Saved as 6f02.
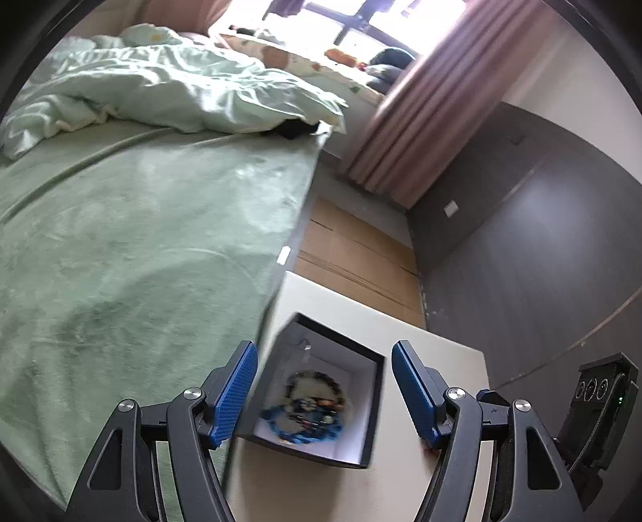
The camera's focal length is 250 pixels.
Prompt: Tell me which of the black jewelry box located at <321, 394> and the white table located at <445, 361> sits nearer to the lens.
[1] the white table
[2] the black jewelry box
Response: 2

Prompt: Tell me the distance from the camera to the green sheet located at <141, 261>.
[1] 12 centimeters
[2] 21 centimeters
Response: 2

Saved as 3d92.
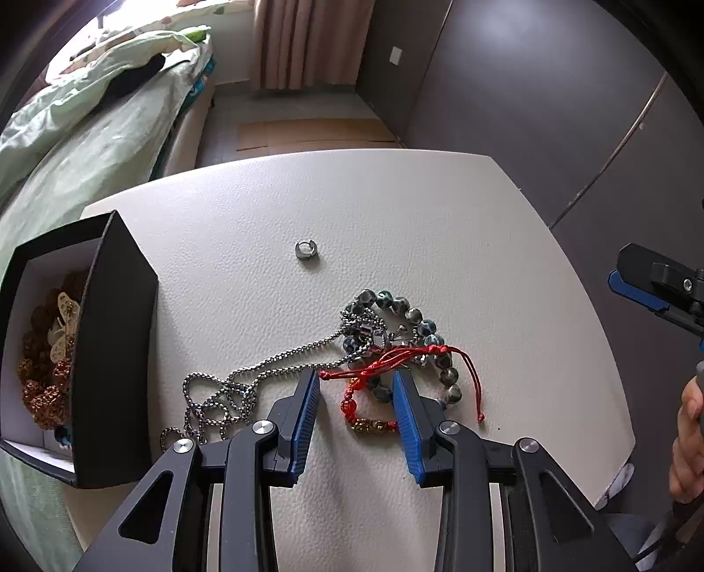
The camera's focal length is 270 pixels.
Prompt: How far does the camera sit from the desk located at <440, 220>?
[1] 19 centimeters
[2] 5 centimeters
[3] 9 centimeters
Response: 1

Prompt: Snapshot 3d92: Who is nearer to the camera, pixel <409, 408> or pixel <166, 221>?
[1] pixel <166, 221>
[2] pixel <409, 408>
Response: 2

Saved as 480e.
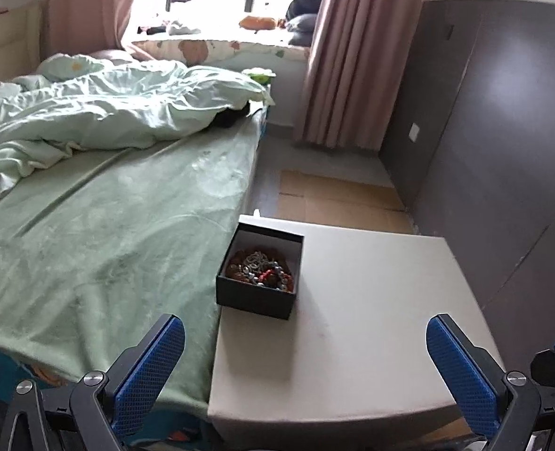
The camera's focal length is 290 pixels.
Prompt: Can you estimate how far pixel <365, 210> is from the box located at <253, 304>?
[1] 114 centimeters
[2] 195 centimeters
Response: 1

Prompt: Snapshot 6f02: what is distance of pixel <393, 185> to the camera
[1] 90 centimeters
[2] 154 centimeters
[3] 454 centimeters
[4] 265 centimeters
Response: 2

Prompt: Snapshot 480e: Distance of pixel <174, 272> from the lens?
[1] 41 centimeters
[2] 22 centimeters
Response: 1

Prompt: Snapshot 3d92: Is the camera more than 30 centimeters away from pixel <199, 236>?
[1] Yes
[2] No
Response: 2

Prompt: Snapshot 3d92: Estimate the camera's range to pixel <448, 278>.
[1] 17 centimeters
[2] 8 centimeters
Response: 1

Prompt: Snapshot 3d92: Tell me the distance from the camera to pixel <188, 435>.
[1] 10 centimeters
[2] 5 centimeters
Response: 1

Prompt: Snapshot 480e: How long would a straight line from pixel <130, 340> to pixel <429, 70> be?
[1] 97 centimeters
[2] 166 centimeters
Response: 2

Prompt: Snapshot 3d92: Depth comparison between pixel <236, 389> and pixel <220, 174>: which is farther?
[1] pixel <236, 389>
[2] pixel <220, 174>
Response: 2

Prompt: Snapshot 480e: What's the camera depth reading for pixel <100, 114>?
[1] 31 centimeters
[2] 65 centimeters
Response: 2

